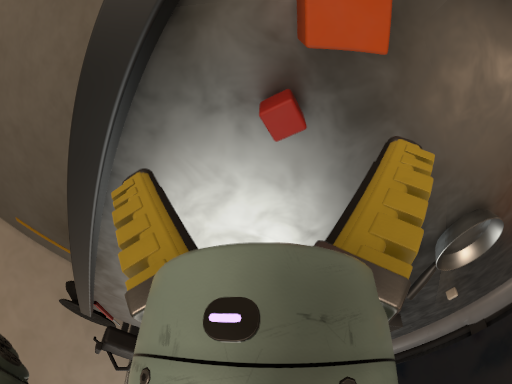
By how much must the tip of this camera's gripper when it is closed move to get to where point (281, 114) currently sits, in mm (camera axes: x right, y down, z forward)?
(15, -55, 74)

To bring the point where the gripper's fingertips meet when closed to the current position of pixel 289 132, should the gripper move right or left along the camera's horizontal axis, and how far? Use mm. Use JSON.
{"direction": "right", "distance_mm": 23}

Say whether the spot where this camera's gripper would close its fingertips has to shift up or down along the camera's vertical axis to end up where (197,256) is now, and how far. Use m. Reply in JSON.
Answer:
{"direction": "down", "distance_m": 0.021}

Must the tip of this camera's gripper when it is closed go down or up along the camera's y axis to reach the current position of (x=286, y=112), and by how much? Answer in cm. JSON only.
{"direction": "up", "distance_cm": 5.7}

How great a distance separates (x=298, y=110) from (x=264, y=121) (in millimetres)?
30

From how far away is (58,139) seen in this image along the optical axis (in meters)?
1.21

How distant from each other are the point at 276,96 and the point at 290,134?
1.43 inches

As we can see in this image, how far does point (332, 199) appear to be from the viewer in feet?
0.97

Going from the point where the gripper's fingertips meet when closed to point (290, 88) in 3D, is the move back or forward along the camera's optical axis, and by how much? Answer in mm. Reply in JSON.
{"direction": "forward", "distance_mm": 87}

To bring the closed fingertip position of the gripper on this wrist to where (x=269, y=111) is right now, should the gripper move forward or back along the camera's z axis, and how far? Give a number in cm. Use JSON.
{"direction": "forward", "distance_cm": 7.3}

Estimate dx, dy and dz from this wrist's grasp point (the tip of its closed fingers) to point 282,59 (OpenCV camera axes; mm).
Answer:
(17, -105, 68)

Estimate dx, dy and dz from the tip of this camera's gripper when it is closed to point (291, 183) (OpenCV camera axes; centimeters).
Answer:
(3.6, -0.2, 16.3)

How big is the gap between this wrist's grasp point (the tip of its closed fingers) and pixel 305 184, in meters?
0.17

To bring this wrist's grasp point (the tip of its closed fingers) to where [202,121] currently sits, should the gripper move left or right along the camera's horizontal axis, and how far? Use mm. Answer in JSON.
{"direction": "left", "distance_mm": 59}

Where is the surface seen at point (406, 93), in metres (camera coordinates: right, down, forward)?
(0.148, -0.097, 0.194)

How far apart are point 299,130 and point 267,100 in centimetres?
4.0

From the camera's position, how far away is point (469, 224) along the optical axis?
0.28 m

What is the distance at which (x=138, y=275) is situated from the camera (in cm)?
6.6

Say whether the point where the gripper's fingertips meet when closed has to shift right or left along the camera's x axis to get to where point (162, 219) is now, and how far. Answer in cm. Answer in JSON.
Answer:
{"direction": "left", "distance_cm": 4.0}

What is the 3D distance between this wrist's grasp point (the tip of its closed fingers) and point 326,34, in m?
0.10
